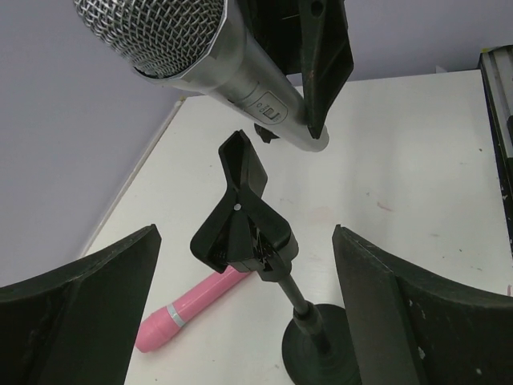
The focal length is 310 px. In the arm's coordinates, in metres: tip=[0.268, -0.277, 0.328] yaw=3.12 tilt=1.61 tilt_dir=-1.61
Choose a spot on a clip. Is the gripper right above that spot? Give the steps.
Clip: at (241, 228)
Going straight down, the gripper lands at: (246, 238)
Offset right in the image ≈ -0.002 m
Offset up in the image ≈ 0.005 m
Image right, in the arm's axes = (cos(yaw), sin(yaw)) = (cos(3.12), sin(3.12)) = (-1.000, 0.022)
Image up, in the arm's axes = (-sin(yaw), cos(yaw)) = (-0.022, -1.000)
Move = offset right × image right + offset up × image up = -0.002 × (-1.000, 0.022) + 0.005 × (-0.022, -1.000) = (0.002, -0.005) m
New position = tip + move = (0.268, -0.277) + (0.002, -0.005) = (0.270, -0.282) m
Length of the move = √(0.002² + (-0.005)²) = 0.005 m
Lined up (within 0.02 m)? 0.005 < 0.02, so yes
